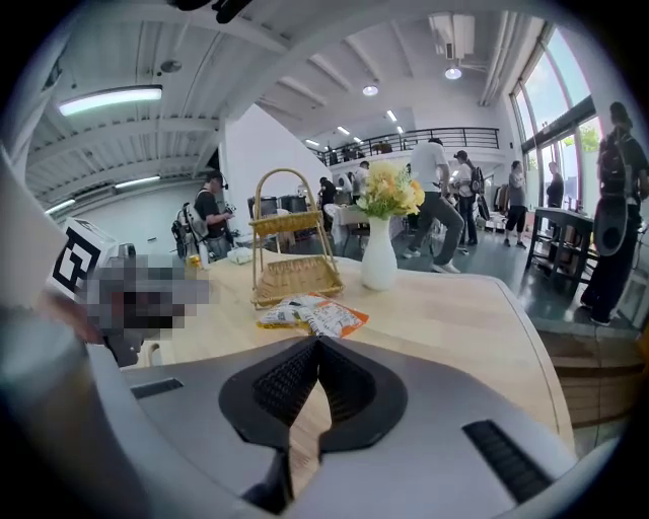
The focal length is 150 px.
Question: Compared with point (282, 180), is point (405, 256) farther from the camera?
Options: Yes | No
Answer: No

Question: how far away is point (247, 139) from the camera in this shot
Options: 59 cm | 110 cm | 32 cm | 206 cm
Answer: 206 cm

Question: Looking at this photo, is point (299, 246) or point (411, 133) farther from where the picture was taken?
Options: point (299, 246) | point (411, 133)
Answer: point (411, 133)

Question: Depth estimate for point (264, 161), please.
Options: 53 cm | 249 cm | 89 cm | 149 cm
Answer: 249 cm

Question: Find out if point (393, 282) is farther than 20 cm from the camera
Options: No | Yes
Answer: Yes

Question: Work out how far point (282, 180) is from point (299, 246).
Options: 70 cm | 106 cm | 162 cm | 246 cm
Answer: 162 cm

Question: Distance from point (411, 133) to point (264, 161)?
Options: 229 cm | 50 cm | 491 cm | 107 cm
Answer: 491 cm

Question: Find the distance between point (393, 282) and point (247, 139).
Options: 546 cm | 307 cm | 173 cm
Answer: 307 cm

